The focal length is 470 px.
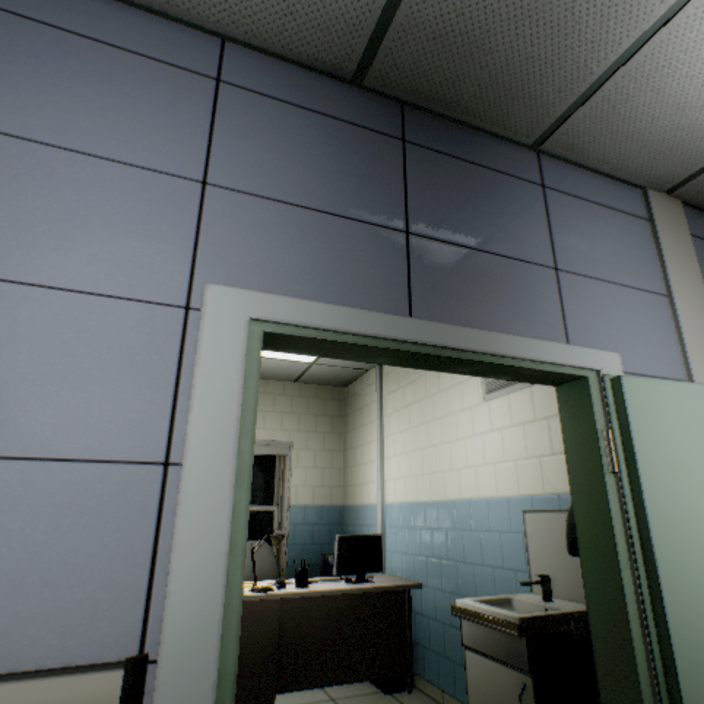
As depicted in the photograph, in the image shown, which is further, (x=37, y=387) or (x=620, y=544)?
(x=620, y=544)

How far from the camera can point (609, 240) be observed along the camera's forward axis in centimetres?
246

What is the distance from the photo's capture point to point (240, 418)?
145 cm

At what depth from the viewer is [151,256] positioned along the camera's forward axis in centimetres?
154

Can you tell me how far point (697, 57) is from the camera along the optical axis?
1909mm

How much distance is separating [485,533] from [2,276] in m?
3.45

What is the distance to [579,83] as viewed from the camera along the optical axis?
204cm

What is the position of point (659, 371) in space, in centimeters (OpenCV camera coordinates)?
(154, 10, 228)

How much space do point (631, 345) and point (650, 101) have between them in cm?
115

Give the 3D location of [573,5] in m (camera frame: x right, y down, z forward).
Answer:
(0.84, -1.31, 1.73)

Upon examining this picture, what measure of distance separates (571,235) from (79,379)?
225 centimetres

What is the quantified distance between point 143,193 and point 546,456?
2817mm

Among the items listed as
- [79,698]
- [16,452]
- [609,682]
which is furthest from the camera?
[609,682]

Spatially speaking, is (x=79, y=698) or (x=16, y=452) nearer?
(x=79, y=698)

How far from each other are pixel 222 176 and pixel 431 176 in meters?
0.94

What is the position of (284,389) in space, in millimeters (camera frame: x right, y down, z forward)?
(-966, 535, 6775)

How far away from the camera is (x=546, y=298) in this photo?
2147 mm

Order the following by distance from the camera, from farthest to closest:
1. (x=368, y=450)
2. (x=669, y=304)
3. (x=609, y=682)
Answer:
(x=368, y=450) > (x=669, y=304) > (x=609, y=682)

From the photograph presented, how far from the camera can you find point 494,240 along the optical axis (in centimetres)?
214

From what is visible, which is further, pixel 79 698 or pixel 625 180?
pixel 625 180

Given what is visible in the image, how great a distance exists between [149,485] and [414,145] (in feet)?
5.80

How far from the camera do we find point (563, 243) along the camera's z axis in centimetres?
231

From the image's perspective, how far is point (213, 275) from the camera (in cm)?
159
